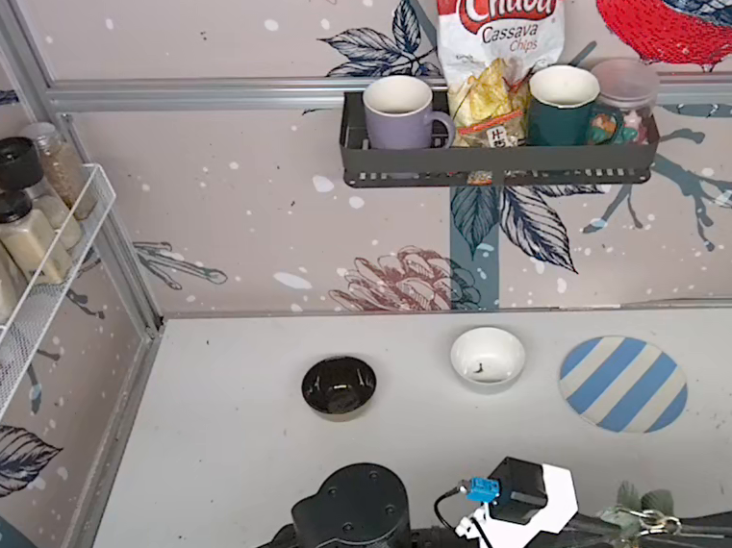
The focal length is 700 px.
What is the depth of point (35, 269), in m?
0.776
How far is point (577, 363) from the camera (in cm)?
115.7
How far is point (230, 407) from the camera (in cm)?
110.2
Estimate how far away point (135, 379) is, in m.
1.205
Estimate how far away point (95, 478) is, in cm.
108.2
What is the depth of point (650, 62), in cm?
96.4
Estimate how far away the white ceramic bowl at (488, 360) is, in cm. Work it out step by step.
Edge pixels: (462, 334), (514, 385)
Actual size: about 11.9 cm
Size in pixels = sqrt((514 - 462)^2 + (385 - 334)^2) = 73 px
Depth = focal length * actual size / size in pixels = 700 * 11.9 / 73 = 114.1 cm
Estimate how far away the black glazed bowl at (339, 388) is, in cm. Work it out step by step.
Edge pixels: (301, 388), (377, 388)
Actual size: about 11.5 cm
Size in pixels = 377 - 301 = 76 px
Depth = focal length * actual size / size in pixels = 700 * 11.5 / 76 = 105.9 cm
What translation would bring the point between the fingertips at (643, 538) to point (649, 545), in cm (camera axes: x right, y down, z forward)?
0.3, 0.4, -0.3
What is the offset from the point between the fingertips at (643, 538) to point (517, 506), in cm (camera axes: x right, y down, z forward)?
-9.6, -3.7, -7.4
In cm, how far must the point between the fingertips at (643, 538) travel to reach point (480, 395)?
61.8
